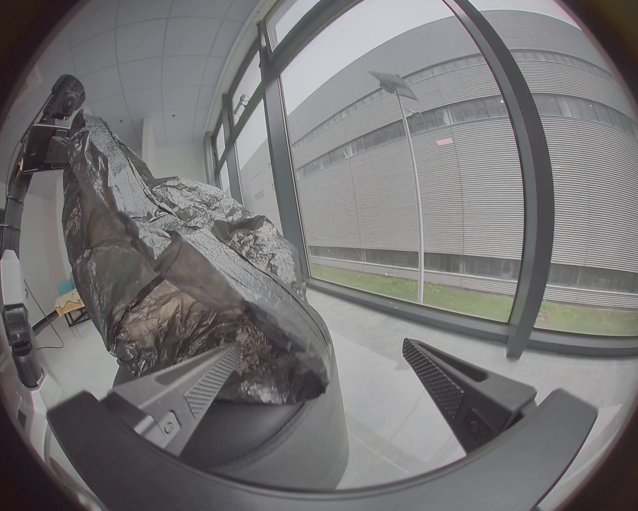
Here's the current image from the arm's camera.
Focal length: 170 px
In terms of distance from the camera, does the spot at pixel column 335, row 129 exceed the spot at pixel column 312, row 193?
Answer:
nope
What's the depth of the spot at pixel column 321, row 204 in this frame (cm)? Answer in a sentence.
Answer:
The spot at pixel column 321, row 204 lies at roughly 112.2 cm from the camera.
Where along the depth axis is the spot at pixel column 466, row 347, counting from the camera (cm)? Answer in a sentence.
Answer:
From the lens, the spot at pixel column 466, row 347 is about 49.7 cm away.
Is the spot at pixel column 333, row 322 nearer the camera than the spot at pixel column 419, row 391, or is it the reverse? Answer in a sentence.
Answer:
Comparing the spot at pixel column 333, row 322 and the spot at pixel column 419, row 391, the smaller distance from the camera belongs to the spot at pixel column 419, row 391.
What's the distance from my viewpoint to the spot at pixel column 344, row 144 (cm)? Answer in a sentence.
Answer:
Relative to the camera, the spot at pixel column 344, row 144 sits at a depth of 84.6 cm.
